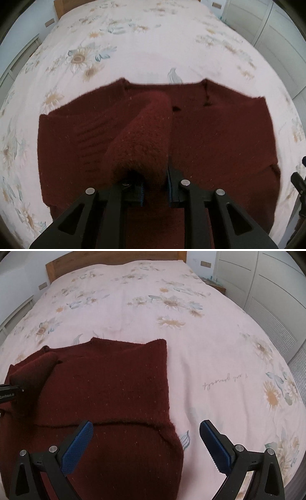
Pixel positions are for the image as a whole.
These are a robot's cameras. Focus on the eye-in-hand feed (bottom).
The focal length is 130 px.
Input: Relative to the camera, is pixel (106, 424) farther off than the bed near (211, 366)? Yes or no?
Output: No
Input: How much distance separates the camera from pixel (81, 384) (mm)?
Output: 213 millimeters
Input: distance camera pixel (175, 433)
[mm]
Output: 172 millimeters
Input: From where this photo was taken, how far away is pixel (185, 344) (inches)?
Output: 11.4 inches
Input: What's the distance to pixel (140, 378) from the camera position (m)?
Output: 0.217 meters
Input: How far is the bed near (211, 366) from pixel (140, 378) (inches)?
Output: 6.2 inches
